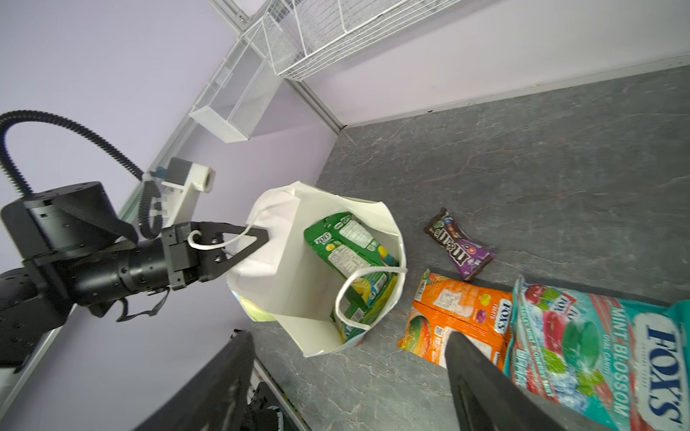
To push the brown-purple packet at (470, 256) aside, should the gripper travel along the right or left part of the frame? right
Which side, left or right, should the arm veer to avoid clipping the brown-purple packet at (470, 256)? left
